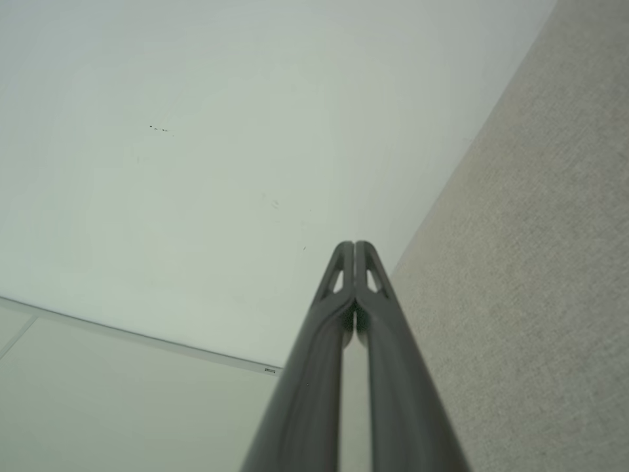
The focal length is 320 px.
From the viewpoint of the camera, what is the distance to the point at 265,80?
558mm

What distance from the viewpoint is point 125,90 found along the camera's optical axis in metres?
0.611

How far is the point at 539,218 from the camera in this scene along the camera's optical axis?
210 millimetres

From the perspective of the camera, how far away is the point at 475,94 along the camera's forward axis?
1.654 ft

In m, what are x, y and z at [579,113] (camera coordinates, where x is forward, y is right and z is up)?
(0.199, 0.184, 0.086)

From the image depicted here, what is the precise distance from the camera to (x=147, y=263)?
883 millimetres

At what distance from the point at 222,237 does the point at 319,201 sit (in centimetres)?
26.2

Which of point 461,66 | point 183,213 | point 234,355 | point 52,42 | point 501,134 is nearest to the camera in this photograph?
point 501,134

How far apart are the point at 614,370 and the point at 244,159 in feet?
2.075

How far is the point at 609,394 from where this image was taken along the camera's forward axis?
13.6 centimetres

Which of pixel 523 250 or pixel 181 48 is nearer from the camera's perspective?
pixel 523 250

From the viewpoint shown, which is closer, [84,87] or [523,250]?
[523,250]

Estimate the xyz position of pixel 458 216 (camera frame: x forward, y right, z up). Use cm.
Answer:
(34.4, 16.1, 2.3)

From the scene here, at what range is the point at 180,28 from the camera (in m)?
0.532

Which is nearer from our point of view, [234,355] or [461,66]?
[461,66]

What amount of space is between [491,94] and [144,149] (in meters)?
0.663

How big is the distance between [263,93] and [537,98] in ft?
1.456

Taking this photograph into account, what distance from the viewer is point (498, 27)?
1.458ft

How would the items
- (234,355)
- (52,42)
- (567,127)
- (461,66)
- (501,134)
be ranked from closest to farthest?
(567,127) < (501,134) < (461,66) < (52,42) < (234,355)

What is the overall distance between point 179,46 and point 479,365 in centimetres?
62.8

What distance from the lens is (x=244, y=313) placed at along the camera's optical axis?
3.115 feet

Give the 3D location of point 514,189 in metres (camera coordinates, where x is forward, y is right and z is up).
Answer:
(0.248, 0.166, 0.039)

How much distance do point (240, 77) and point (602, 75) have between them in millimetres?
519
